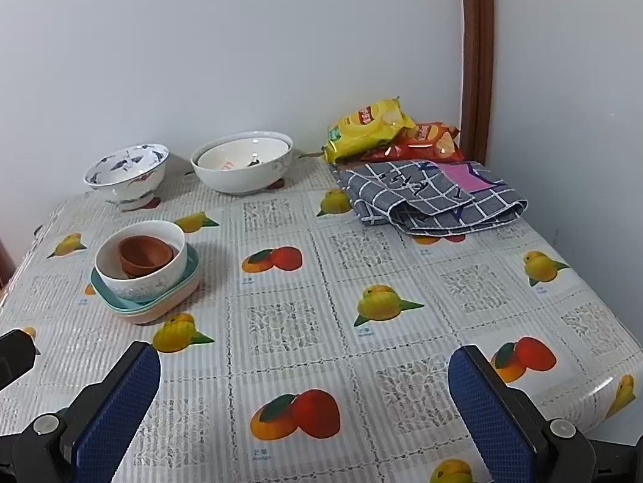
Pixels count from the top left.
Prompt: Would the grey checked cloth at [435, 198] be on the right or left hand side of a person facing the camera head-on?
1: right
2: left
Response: 2

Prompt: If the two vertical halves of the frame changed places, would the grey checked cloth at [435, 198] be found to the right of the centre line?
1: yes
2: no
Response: 2

